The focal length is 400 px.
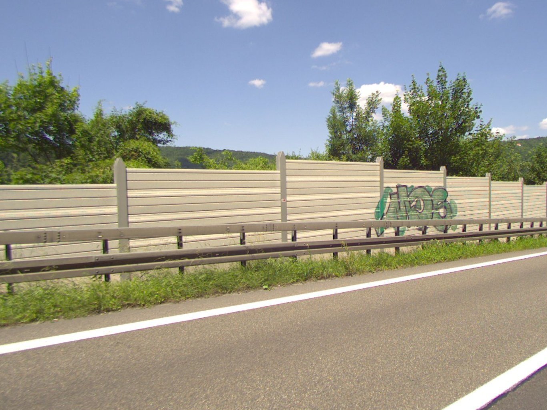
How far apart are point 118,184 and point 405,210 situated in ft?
30.9

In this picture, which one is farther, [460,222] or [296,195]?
[460,222]

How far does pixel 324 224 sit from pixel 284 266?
5.70 feet

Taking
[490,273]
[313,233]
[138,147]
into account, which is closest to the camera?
[490,273]

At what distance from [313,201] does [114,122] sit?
26.2ft

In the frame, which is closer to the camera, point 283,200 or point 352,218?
point 283,200

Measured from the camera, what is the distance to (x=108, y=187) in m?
8.17

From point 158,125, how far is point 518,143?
938 inches

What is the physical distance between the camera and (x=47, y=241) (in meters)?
6.34

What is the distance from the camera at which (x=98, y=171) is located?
1084 centimetres

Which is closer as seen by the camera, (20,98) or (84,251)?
(84,251)

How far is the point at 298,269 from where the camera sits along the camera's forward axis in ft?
26.9

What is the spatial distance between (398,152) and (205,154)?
34.1 ft

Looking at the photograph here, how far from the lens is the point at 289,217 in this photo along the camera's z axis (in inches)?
421

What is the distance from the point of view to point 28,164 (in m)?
12.5

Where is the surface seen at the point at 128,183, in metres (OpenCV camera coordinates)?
(-2.93, -0.42, 8.40)

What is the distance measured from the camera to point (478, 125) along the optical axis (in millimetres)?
18335

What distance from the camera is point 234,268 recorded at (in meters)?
8.07

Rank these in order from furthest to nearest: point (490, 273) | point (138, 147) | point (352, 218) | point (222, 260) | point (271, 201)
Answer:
point (138, 147) > point (352, 218) > point (271, 201) > point (490, 273) > point (222, 260)

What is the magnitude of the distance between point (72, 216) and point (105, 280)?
136cm

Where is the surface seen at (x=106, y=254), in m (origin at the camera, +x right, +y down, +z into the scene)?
(-2.64, 0.75, 6.58)

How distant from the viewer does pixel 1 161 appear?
15706 millimetres

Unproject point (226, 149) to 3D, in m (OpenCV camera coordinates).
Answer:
(-1.62, -1.86, 14.08)
